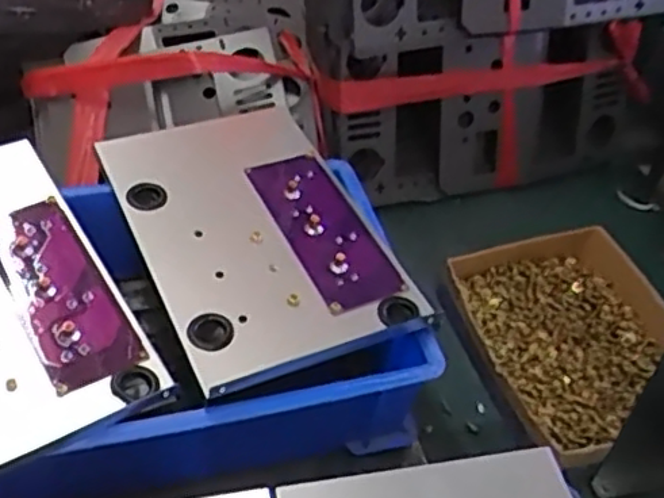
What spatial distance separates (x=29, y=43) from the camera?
2.179 ft

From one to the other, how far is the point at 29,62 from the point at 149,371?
36.6cm

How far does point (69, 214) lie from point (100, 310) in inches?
3.32

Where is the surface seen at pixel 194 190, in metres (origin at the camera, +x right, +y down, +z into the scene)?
(-0.093, -0.040, 0.527)

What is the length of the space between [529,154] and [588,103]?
0.205 ft

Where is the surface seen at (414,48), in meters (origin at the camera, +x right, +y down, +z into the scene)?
(0.060, -0.147, 0.577)

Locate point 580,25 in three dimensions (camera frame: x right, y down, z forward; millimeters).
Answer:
(183, -165, 586)

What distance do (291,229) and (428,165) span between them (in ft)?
0.627

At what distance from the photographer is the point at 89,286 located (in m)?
0.460

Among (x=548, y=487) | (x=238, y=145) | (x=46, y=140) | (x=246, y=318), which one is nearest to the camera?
(x=548, y=487)

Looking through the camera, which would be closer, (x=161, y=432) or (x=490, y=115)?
(x=161, y=432)

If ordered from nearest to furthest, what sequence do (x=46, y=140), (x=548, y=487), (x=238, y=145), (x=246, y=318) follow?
(x=548, y=487)
(x=246, y=318)
(x=238, y=145)
(x=46, y=140)

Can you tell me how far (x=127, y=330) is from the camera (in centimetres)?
44.3

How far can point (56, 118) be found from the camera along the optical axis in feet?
2.053

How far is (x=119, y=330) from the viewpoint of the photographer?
44.2 centimetres

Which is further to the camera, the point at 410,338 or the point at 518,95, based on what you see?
the point at 518,95

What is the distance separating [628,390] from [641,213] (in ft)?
0.694

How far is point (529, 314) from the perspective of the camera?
0.573 m

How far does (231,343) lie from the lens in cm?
44.4

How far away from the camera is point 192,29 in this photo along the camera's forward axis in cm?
70.9

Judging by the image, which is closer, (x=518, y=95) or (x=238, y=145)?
(x=238, y=145)

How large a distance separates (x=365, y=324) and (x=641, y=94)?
0.355 metres

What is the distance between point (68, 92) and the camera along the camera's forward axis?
627mm
